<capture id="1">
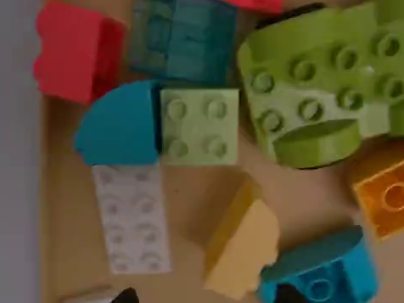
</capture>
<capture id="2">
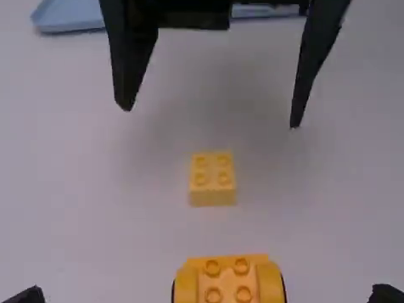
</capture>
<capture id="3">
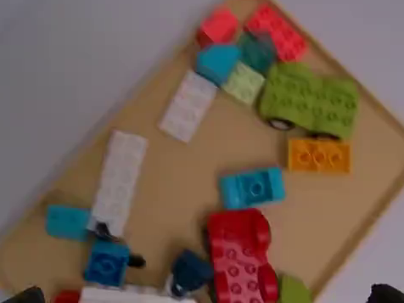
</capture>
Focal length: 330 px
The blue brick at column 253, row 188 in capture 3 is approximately 35 mm in width.
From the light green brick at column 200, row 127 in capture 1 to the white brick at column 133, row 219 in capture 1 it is 61 mm.
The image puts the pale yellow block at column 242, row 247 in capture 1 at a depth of 144 mm.
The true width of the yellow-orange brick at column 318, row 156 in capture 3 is 31 mm.
